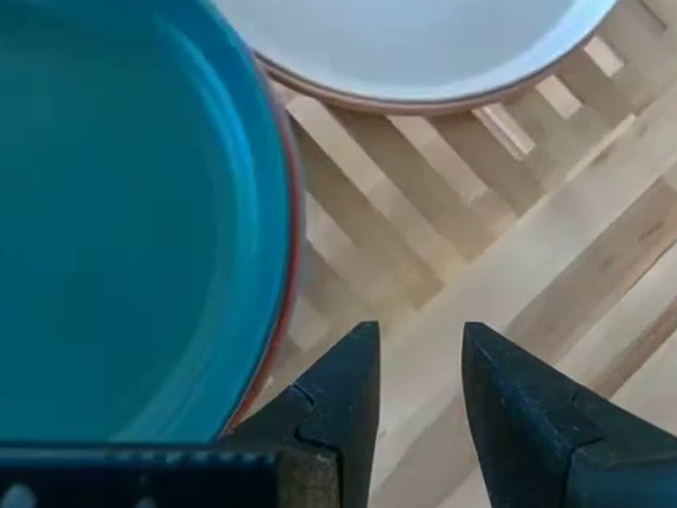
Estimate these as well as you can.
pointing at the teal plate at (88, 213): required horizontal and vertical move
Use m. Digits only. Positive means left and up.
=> (0.097, 0.017)
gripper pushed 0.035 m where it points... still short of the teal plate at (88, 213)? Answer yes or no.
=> Yes
